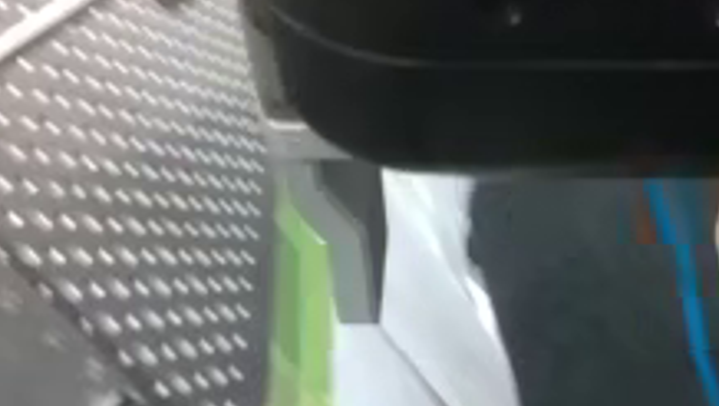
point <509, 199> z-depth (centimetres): 102.8
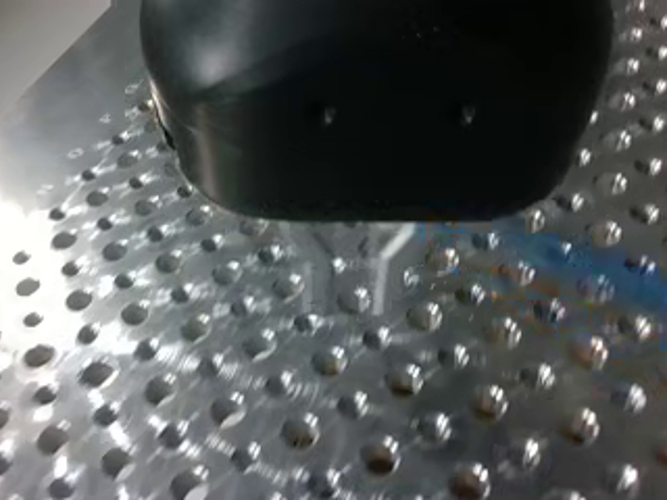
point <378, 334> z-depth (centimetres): 16.9
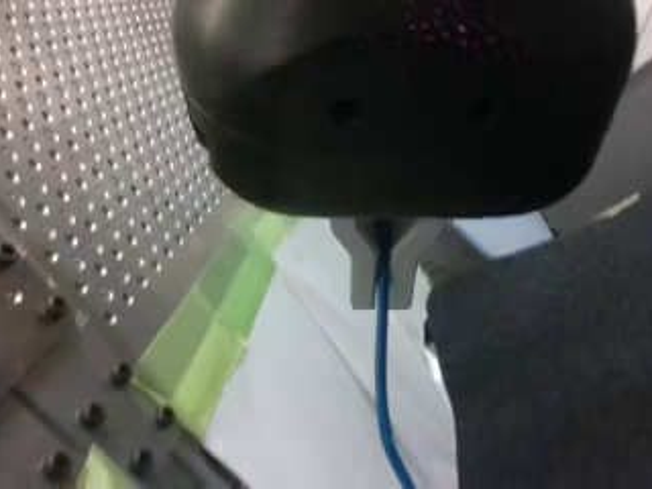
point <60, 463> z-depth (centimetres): 23.5
